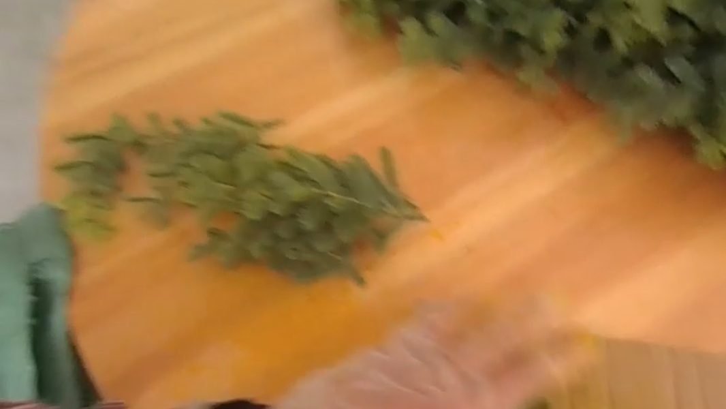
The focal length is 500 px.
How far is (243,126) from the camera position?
39.8 cm

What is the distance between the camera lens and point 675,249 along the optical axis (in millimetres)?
357

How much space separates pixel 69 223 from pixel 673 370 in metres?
0.419

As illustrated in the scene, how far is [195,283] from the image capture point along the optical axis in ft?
1.195

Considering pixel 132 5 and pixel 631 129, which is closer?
pixel 631 129

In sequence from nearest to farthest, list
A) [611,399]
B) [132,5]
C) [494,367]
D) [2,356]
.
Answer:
[494,367] → [611,399] → [2,356] → [132,5]

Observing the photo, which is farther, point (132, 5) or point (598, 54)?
point (132, 5)

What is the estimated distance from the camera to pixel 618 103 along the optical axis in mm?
400

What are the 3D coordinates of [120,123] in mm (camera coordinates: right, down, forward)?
(-198, -66, 412)

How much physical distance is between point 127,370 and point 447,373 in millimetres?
228

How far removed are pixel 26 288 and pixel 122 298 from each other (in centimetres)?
6.5

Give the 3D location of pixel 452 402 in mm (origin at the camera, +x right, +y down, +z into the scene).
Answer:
(37, 81, 206)

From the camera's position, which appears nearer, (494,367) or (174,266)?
(494,367)

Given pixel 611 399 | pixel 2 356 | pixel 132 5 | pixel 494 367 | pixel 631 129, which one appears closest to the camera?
pixel 494 367

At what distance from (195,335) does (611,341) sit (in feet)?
0.899

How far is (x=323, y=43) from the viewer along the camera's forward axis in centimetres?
47.7

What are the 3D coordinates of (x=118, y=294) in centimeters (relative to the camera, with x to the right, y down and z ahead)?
(-17.7, 6.5, 36.4)

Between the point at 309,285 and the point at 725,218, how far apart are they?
308 millimetres

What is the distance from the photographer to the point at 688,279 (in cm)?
34.4

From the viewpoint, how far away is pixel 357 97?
435 millimetres

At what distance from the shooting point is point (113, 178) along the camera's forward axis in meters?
0.396

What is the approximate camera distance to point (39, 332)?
0.347 meters

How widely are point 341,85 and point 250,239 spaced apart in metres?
0.178
